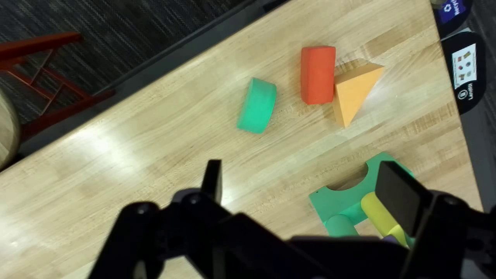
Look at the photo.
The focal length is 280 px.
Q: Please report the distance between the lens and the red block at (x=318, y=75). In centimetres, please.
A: It's about 38.5 centimetres away.
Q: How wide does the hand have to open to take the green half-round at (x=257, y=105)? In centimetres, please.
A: Maybe 4.4 centimetres.
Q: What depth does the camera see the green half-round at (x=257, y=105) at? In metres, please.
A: The green half-round at (x=257, y=105) sits about 0.394 metres away.
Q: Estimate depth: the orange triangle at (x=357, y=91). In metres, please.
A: 0.402 metres from the camera.
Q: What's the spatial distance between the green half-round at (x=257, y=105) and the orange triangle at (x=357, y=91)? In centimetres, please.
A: Estimated: 14.4 centimetres.
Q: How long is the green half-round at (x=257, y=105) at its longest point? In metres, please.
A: I make the green half-round at (x=257, y=105) about 0.077 metres.
